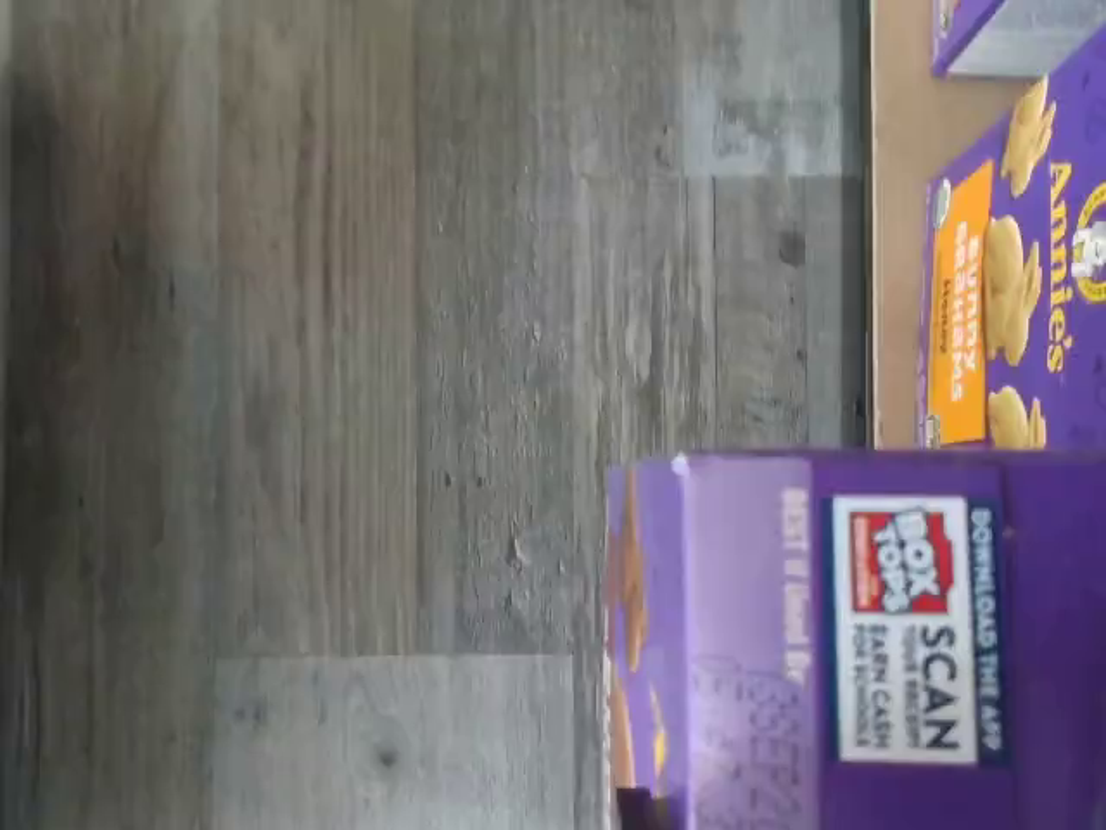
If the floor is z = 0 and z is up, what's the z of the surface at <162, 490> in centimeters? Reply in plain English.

Its height is 0.0 cm.

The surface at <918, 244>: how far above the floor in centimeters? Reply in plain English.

It's 7.2 cm up.

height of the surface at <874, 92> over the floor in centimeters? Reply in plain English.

It's 6.8 cm up.

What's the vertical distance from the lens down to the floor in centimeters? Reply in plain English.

The camera is at 53.9 cm.

